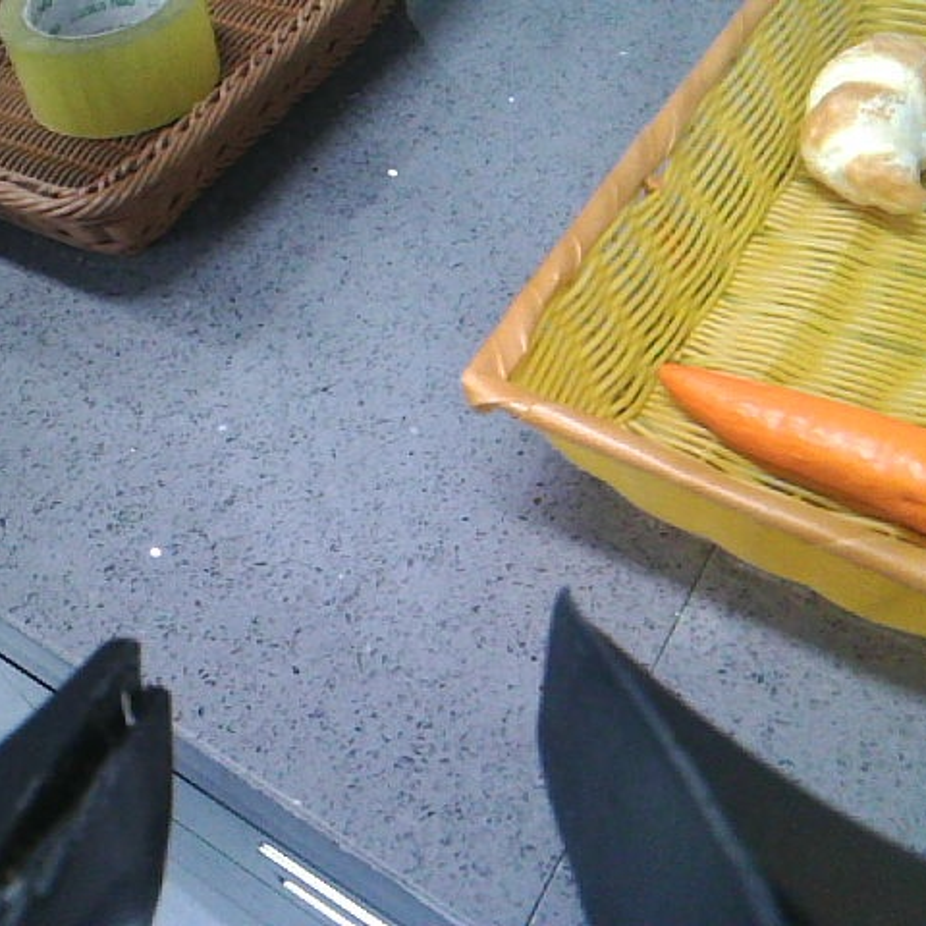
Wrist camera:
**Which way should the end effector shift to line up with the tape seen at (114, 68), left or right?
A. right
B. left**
B.

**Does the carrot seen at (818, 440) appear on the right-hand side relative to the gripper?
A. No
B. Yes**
B.

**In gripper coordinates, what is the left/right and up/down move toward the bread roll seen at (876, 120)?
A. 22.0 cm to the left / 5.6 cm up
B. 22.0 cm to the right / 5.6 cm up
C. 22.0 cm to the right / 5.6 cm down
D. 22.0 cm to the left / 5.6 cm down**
B.

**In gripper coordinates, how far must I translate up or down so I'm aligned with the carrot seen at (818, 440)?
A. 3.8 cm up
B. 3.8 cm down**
B.

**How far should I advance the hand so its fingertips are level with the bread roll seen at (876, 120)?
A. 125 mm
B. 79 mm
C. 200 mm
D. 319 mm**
D.

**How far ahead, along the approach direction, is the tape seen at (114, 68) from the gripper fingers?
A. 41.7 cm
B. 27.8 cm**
A.

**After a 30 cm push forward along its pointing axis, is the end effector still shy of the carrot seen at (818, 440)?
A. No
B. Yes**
A.

